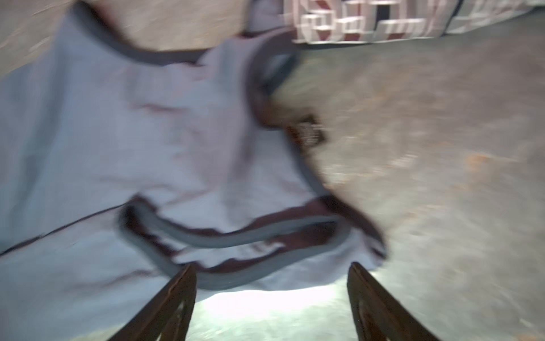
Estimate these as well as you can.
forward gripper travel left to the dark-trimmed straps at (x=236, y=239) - 9.0 centimeters
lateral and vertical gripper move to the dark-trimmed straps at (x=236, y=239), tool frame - 3.4 centimeters left, 7.1 centimeters down
